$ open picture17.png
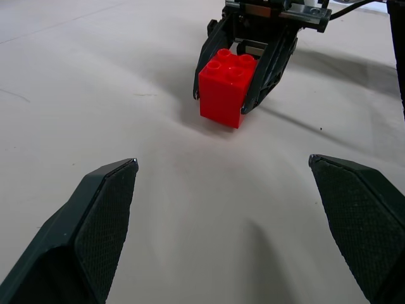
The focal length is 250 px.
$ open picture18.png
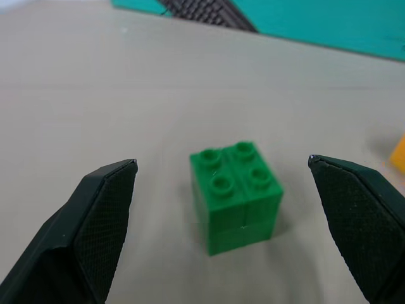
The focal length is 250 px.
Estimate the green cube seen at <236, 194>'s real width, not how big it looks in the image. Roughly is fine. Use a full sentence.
A gripper closing on the green cube seen at <236, 194> needs an opening of about 32 mm.
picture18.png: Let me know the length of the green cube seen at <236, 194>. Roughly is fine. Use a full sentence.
In real life, the green cube seen at <236, 194> is about 48 mm long.
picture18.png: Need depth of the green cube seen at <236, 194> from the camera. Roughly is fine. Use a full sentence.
The range from the camera to the green cube seen at <236, 194> is 101 mm.
